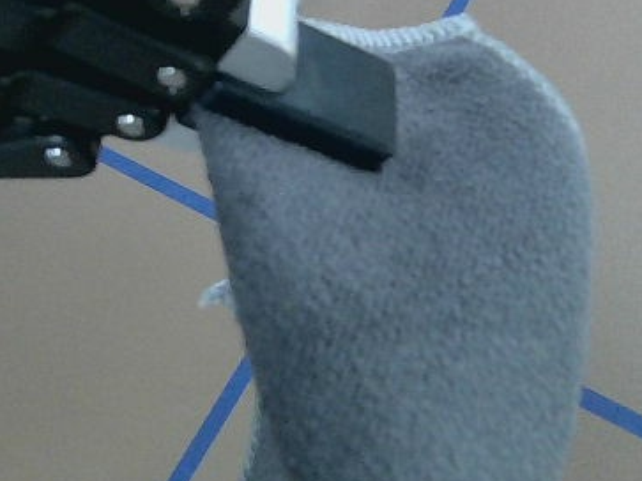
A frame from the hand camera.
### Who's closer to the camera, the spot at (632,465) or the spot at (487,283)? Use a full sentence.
Of the spot at (487,283) and the spot at (632,465), the one nearer the lens is the spot at (487,283).

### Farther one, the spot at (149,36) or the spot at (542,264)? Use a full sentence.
Seen from the camera, of the spot at (149,36) and the spot at (542,264) the further one is the spot at (542,264).

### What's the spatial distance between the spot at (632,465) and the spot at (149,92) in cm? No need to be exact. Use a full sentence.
The vector from the spot at (632,465) to the spot at (149,92) has a length of 34cm.

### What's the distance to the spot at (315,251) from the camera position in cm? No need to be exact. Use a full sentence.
Looking through the camera, the spot at (315,251) is about 15cm away.

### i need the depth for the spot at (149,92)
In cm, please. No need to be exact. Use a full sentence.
The spot at (149,92) is at a depth of 14cm.

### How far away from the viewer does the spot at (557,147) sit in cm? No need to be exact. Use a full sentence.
The spot at (557,147) appears at a camera distance of 17cm.

